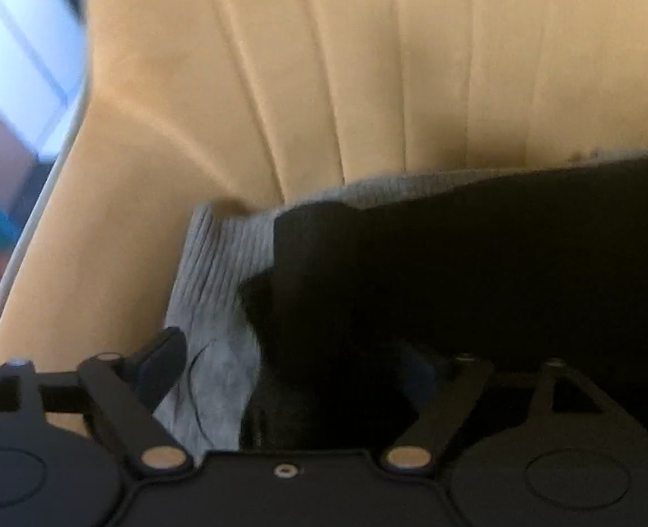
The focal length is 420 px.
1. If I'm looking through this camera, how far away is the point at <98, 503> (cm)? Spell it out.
Five centimetres.
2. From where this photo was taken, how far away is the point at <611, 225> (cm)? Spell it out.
Thirteen centimetres.
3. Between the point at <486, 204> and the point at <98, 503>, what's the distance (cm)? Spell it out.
Fifteen centimetres.
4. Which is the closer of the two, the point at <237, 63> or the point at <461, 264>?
The point at <461, 264>.
